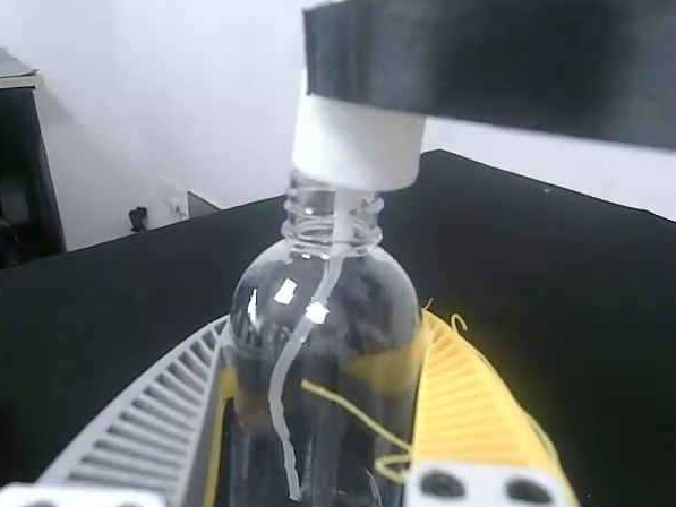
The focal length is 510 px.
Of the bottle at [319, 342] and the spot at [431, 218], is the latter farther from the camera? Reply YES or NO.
YES.

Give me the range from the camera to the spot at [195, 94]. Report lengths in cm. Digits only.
124.0

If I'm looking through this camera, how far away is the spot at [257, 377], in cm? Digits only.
10.5

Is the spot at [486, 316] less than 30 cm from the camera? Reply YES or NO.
NO.

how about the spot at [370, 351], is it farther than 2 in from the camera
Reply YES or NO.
YES.

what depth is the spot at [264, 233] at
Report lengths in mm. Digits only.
554

